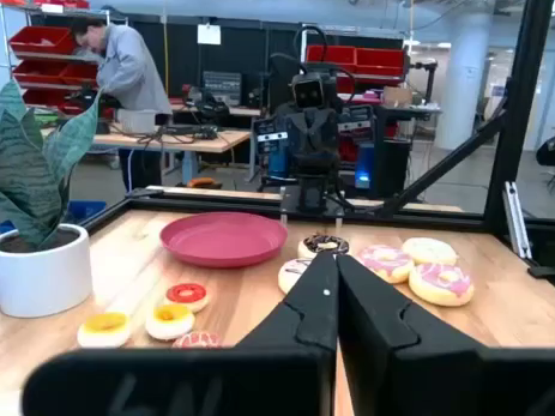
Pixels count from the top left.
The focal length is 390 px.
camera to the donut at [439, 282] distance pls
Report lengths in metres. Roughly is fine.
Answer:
The camera sees the donut at [439, 282] at a depth of 0.49 m.
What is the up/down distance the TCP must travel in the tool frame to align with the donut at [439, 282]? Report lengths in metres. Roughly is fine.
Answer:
In the gripper frame, the donut at [439, 282]'s up/down displacement from the approach line is 0.20 m down.
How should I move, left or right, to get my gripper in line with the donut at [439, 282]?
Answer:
Relative to the end effector, the donut at [439, 282] falls on the right.
